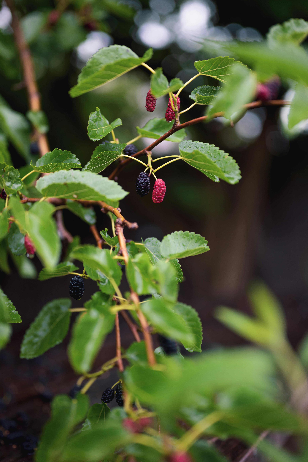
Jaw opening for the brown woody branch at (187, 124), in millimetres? I'd say 3 mm.
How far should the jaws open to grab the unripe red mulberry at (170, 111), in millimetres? It's about 10 mm across.
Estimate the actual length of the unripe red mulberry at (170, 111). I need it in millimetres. My estimate is 23 mm.
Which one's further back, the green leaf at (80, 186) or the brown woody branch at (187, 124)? Farther: the brown woody branch
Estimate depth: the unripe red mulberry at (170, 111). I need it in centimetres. About 29.1 cm.
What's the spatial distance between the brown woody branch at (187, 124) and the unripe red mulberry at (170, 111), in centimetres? The distance is about 3.4 cm.
